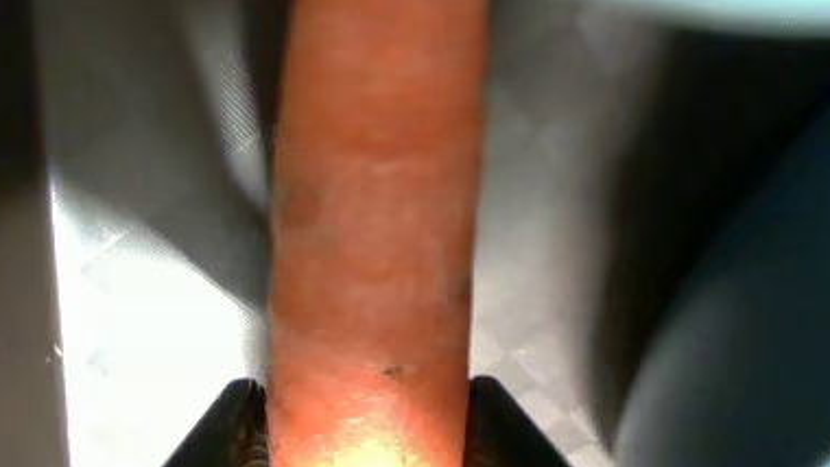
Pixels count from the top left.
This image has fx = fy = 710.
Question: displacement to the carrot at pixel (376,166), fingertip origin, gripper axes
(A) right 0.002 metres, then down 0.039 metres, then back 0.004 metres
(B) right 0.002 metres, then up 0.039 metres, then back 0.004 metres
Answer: (B) right 0.002 metres, then up 0.039 metres, then back 0.004 metres

